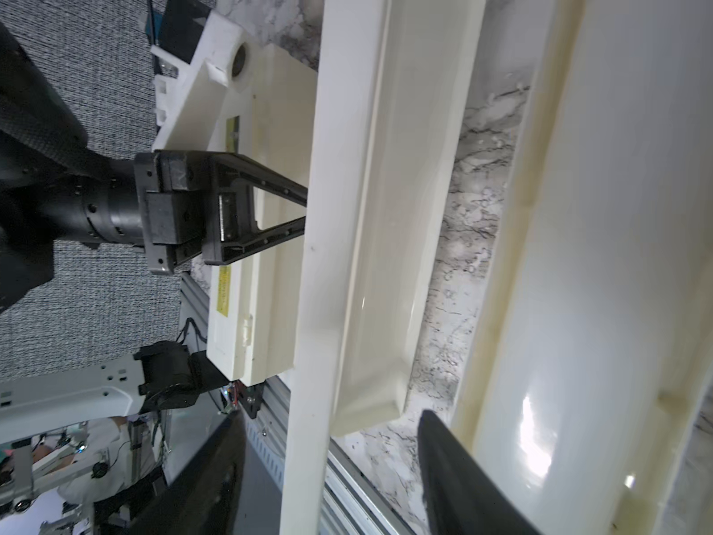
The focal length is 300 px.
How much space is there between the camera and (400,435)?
288 millimetres

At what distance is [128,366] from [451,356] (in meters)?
0.43

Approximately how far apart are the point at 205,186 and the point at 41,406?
36.7cm

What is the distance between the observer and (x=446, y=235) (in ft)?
0.83

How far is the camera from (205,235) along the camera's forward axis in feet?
0.59

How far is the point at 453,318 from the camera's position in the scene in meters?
0.25

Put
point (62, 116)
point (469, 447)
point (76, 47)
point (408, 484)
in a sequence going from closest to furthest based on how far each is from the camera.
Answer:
1. point (62, 116)
2. point (469, 447)
3. point (408, 484)
4. point (76, 47)

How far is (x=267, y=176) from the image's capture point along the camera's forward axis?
18.5cm

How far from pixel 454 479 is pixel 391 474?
0.26 meters

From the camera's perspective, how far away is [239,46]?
155 millimetres

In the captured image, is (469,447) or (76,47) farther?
(76,47)

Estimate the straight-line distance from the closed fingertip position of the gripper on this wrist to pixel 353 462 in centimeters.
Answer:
27.4

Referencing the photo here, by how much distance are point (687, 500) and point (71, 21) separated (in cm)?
87.4

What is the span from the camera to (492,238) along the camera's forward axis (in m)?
0.23

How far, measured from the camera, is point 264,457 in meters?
0.46

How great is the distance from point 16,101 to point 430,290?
0.28 meters

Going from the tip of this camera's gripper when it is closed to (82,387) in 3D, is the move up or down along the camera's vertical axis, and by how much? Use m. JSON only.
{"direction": "down", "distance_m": 0.090}

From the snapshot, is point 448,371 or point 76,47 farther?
point 76,47

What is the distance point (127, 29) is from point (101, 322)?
54.7 cm

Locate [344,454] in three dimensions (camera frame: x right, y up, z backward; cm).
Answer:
(-1.5, -19.6, -34.0)

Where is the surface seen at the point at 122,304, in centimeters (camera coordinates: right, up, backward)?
(-52.0, -7.7, -62.8)

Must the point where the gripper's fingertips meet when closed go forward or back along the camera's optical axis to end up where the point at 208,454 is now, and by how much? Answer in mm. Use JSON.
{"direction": "back", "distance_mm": 23}

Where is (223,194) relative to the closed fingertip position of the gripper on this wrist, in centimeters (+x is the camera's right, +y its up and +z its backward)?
(-7.3, 9.0, -7.6)

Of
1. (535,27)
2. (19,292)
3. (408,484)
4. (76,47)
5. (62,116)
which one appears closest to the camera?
(62,116)

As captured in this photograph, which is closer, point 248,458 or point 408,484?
point 408,484

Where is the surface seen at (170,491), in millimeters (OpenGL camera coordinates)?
(-40, -44, -61)

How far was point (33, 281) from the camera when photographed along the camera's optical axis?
18.1cm
